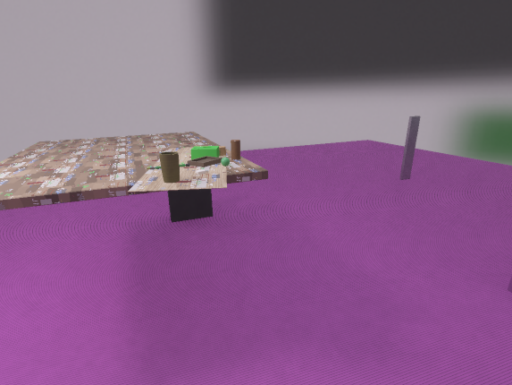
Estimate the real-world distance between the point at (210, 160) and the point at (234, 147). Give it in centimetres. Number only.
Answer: 12.0
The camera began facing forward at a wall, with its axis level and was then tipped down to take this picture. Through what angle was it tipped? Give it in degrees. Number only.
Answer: 17
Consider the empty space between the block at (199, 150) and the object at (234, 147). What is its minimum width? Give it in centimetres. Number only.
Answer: 5.3
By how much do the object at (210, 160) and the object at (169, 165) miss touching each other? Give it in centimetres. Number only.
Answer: 15.8
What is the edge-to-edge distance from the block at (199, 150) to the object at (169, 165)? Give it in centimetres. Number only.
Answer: 27.7
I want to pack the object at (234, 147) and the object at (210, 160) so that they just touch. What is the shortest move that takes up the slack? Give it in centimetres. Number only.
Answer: 5.2
